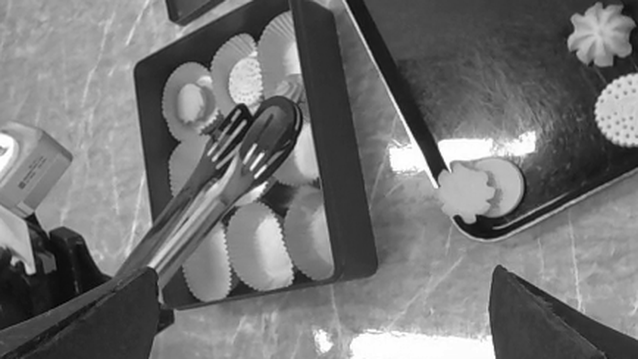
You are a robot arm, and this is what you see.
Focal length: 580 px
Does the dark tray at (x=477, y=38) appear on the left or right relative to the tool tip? right
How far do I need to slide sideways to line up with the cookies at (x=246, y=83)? left: 3.4 inches
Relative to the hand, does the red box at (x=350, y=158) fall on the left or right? right
